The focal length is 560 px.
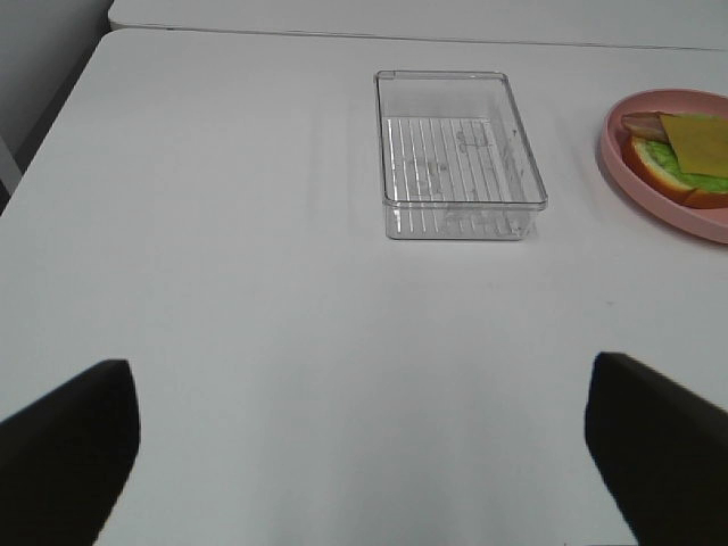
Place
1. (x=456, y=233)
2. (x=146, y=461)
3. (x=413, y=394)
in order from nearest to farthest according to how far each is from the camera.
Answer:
(x=146, y=461), (x=413, y=394), (x=456, y=233)

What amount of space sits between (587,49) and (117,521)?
686 millimetres

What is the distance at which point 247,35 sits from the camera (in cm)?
68.5

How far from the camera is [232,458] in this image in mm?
350

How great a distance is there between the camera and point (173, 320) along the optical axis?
1.361 ft

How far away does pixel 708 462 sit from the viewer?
0.277ft

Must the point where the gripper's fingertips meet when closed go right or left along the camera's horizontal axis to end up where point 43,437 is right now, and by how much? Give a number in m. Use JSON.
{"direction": "left", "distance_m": 0.049}

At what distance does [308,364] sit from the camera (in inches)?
15.52

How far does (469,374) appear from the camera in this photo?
0.39m

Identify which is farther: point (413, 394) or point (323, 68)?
point (323, 68)

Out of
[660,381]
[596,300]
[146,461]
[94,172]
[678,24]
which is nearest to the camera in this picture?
[660,381]

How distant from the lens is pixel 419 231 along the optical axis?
476 millimetres

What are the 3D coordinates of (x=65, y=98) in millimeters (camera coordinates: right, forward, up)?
(-350, 670, 177)

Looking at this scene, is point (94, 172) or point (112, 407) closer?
point (112, 407)

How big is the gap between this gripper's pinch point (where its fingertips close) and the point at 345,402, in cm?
26.6

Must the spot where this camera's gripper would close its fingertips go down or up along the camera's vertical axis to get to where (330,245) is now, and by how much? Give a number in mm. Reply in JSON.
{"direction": "up", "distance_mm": 34}

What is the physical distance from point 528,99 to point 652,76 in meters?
0.16

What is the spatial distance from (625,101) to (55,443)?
0.60 meters

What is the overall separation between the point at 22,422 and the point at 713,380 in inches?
17.20

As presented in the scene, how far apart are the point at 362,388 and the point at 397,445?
45 mm

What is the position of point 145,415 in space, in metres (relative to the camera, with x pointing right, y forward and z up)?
(-0.140, 0.366, -0.109)

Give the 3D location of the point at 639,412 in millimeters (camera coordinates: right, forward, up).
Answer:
(50, 102, -29)

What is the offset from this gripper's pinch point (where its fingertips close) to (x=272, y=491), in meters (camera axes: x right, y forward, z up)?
(-0.053, 0.217, -0.114)

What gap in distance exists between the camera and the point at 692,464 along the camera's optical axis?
3.47 inches

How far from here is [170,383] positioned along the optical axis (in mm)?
381

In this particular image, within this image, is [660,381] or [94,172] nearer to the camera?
[660,381]

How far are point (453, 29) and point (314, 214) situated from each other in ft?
1.21
